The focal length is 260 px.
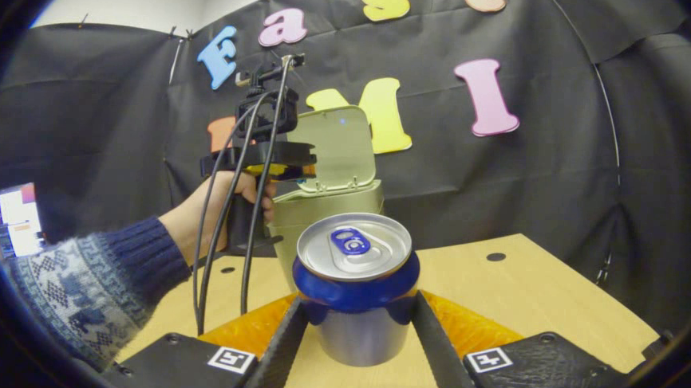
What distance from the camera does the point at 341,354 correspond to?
0.125m

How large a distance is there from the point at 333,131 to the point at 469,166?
0.461 metres

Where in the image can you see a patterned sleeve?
(96, 283)

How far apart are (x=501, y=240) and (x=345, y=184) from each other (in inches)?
21.16

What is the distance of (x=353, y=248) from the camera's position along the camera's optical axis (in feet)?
0.380

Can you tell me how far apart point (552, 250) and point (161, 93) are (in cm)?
186.6

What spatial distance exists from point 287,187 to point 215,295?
50.9 centimetres

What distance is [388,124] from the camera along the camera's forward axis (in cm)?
82.5

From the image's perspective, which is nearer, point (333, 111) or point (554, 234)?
point (333, 111)

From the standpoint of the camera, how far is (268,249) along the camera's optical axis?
38.25 inches

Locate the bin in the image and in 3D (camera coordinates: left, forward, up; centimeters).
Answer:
[329, 203], at (2.5, 39.1, -1.7)

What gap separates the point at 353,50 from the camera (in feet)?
2.707

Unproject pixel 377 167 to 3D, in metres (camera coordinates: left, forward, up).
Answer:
(-0.109, 0.858, 0.101)

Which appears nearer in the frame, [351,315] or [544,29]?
[351,315]

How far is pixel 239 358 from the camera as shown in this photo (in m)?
0.068

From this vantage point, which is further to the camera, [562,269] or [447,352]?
[562,269]

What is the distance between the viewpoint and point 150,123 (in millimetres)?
888

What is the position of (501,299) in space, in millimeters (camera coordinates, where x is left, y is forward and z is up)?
(-308, 403, -247)

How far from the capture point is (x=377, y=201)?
0.399 metres
